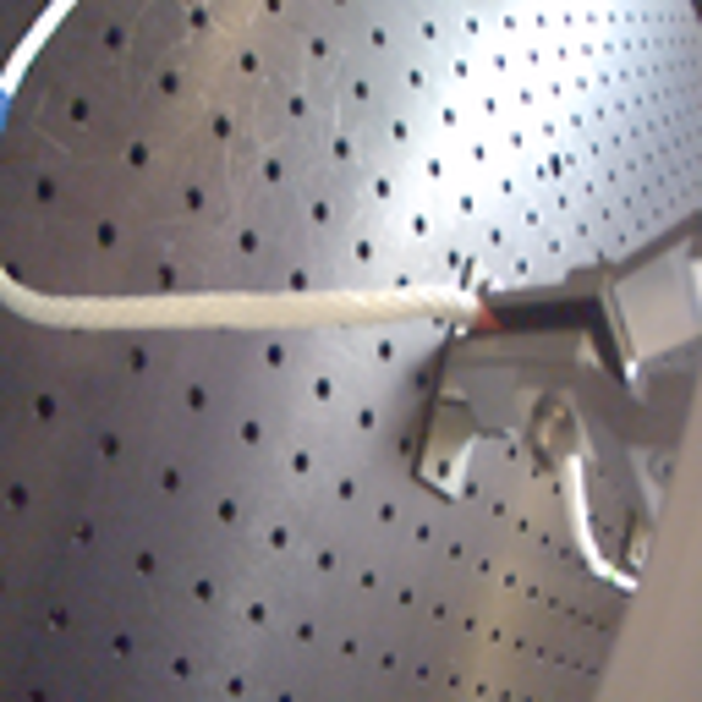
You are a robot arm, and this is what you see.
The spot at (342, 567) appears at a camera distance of 9.6 in.
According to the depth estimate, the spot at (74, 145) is 6.9 in from the camera.
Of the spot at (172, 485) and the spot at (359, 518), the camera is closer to the spot at (172, 485).
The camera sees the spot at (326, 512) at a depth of 9.4 in.
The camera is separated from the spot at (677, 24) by 18.8 in.
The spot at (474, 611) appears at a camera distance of 11.5 in.
